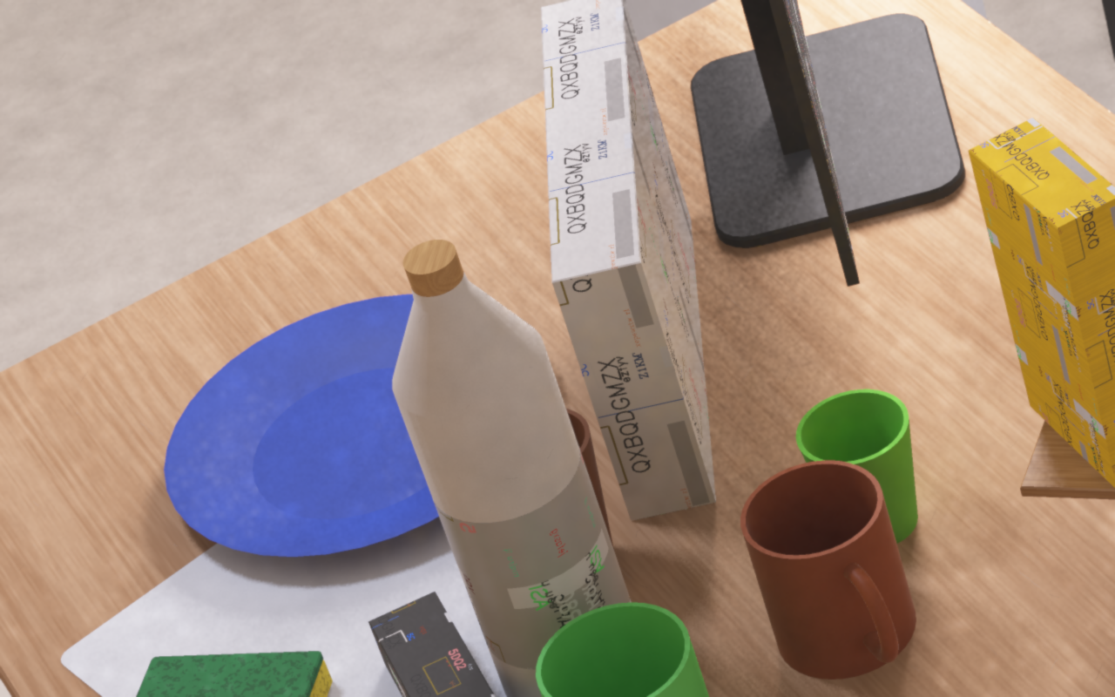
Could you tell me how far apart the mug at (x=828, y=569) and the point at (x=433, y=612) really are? Approx. 0.26 m.
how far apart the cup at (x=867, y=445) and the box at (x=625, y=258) Approx. 0.19 m.
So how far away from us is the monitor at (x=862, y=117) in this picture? Approx. 2.64 m.
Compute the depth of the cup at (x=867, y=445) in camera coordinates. Approx. 2.32 m.
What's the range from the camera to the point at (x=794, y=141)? Approx. 2.62 m.
